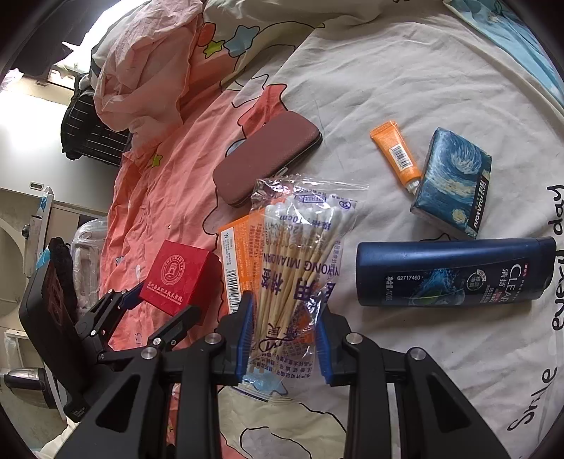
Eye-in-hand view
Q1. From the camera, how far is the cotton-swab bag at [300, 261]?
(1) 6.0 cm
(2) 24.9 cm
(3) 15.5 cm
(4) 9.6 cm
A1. 4

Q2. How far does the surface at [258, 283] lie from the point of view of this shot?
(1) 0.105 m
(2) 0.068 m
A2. 1

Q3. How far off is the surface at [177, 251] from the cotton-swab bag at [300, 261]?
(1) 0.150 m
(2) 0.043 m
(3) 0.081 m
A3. 1

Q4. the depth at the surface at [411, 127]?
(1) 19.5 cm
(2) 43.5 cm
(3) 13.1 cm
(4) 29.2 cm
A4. 3

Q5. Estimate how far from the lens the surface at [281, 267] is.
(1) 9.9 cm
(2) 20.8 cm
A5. 1

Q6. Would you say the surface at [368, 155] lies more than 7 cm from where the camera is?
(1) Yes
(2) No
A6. 1

